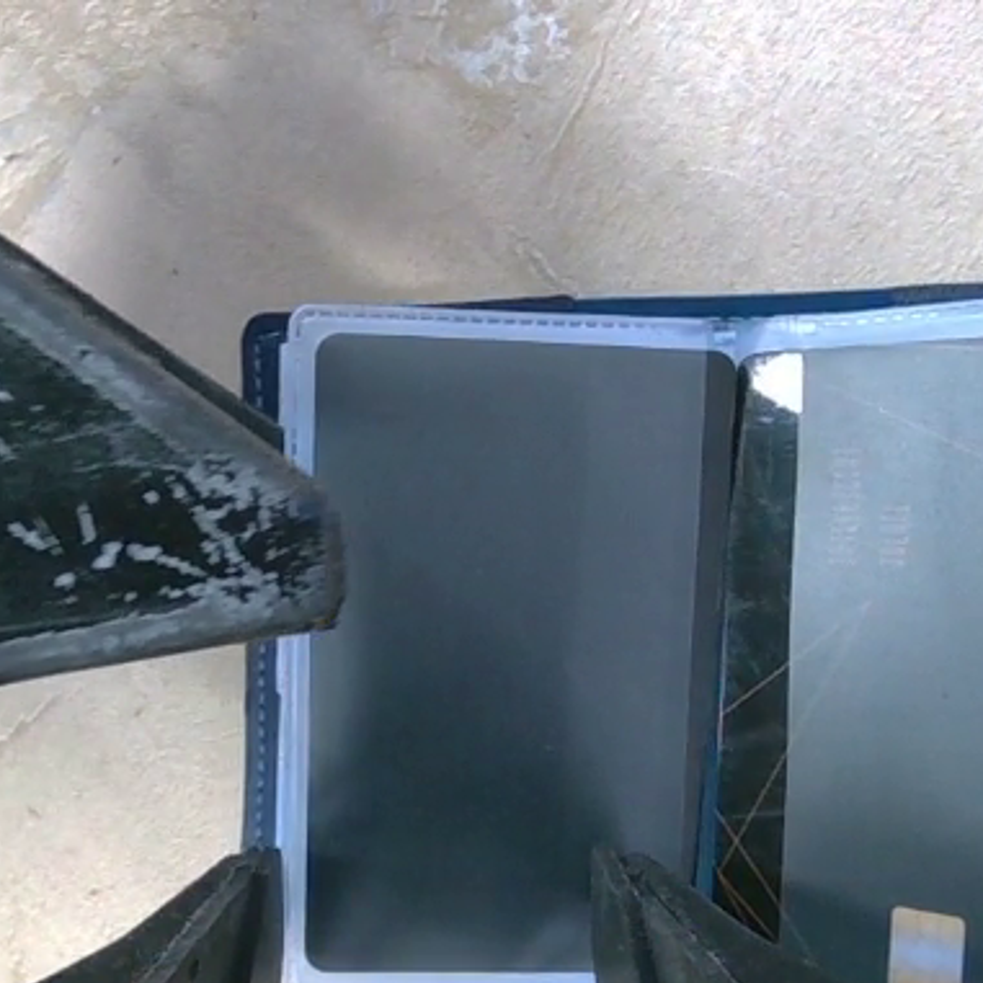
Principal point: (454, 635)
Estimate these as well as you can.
> Relative to the camera, where is the plain dark card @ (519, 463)? Axes are x right, y down, z forward; units are cm.
(0.9, -2.4, 15.5)
